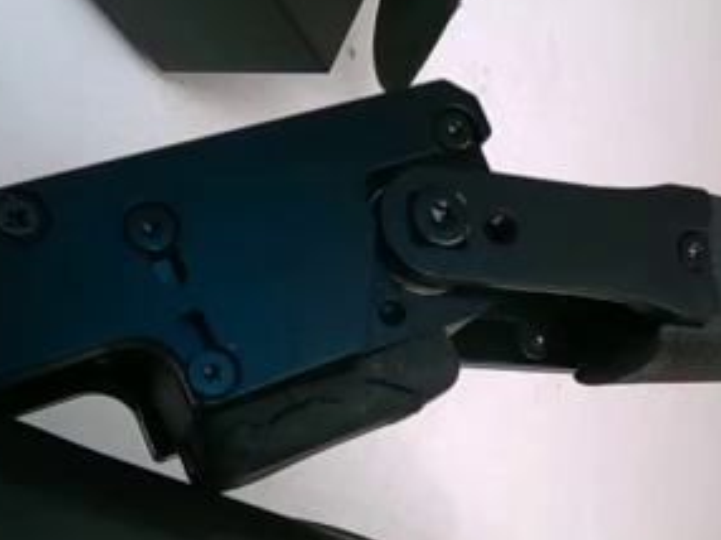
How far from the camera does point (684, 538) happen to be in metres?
0.543

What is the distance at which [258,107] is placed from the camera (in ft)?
0.763

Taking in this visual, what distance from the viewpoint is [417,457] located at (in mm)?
297

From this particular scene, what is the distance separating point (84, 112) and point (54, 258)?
121mm

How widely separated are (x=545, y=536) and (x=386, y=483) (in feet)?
0.414

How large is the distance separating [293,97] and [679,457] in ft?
1.202

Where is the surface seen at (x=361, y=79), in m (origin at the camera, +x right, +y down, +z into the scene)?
(0.001, -0.049, 0.264)

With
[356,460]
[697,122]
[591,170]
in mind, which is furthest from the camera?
[697,122]

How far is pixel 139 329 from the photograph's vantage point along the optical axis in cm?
8.1

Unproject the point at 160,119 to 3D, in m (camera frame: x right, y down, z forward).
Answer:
(-0.039, -0.029, 0.209)

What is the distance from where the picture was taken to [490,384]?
0.332 m

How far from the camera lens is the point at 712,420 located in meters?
0.567

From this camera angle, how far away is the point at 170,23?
0.631 feet

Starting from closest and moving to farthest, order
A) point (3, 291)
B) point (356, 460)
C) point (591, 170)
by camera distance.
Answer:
1. point (3, 291)
2. point (356, 460)
3. point (591, 170)

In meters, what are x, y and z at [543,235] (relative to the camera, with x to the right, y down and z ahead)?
(0.017, -0.003, 0.092)

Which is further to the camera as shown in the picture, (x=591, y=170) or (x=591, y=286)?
(x=591, y=170)

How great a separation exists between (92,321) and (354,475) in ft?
0.651

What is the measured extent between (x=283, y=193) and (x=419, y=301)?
15mm

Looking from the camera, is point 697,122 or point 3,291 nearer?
point 3,291

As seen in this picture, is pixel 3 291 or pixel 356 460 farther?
pixel 356 460

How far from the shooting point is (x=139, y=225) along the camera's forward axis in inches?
3.27

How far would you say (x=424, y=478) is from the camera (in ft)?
0.993
